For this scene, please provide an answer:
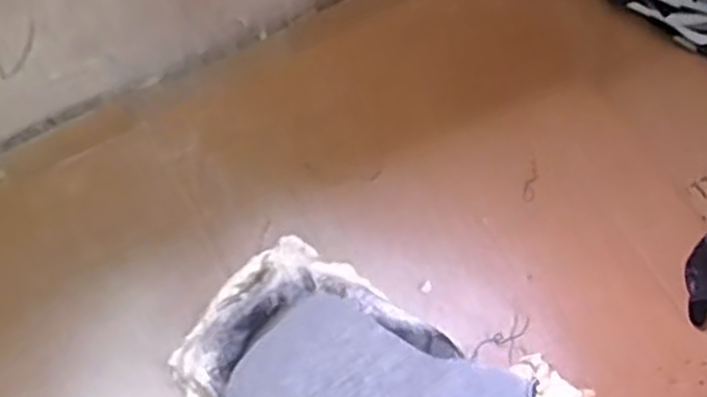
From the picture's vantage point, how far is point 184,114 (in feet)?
2.789

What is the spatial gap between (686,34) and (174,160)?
53.8cm

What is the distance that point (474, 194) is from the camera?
0.738 m

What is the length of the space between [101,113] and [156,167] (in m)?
0.105

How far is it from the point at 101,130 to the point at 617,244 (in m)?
0.523

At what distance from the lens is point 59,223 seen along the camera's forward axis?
0.794 metres

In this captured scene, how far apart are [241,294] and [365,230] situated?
13.6 cm

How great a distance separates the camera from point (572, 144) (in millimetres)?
749

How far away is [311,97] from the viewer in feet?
2.697

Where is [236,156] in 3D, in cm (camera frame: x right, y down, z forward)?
(-10.7, -3.7, 80.9)

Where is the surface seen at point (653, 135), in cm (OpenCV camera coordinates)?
(29.0, -6.2, 73.7)

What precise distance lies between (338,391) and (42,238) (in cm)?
37.9

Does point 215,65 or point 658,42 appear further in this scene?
point 215,65

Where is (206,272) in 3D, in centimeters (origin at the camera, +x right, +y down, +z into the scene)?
(-12.9, 7.1, 74.9)

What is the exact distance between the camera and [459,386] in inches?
20.13

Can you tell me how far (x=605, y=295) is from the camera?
67.3cm

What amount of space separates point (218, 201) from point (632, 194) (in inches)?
15.50

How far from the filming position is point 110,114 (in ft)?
2.858

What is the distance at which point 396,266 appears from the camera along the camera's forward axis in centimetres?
71.0
